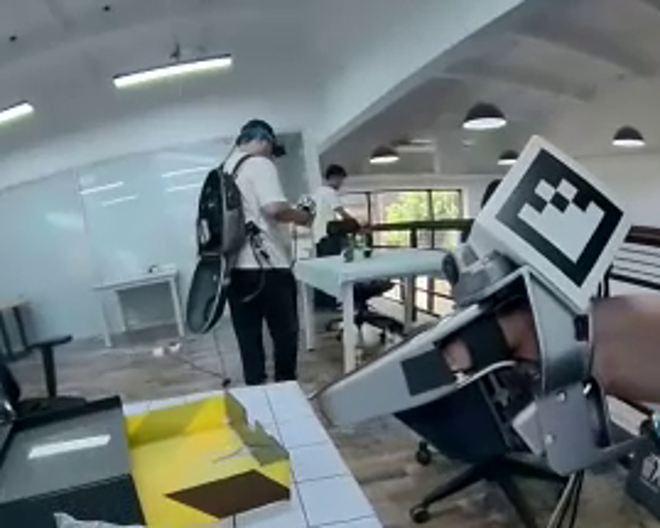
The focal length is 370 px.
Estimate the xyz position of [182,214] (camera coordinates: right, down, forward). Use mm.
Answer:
(-1752, -678, 4499)

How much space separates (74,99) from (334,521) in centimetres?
540.4

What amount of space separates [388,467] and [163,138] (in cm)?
445.7

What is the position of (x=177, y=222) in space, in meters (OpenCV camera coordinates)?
(-1.812, -0.589, 4.469)

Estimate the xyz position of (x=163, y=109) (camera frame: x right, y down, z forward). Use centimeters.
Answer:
(-189.4, -203.5, 443.2)

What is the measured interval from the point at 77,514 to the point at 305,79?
17.634ft

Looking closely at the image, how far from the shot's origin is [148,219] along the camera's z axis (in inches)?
171.60

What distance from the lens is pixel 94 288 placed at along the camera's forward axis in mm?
3942

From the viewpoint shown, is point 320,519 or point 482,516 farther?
point 482,516

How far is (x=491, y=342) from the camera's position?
201 millimetres

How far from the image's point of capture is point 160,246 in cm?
437.5

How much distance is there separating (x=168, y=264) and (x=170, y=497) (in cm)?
452.0

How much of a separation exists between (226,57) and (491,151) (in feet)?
12.221

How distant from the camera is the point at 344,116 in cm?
447.7

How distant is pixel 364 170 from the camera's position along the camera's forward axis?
5526mm

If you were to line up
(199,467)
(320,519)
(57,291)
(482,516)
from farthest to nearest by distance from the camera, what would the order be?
(57,291), (482,516), (199,467), (320,519)

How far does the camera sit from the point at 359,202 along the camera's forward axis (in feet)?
17.469

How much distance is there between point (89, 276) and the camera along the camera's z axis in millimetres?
4070

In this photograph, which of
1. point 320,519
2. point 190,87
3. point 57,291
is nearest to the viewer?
point 320,519

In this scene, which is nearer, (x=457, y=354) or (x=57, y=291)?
(x=457, y=354)

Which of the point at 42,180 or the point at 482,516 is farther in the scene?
the point at 42,180

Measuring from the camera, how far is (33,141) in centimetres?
388.2

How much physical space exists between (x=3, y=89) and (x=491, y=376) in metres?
5.420
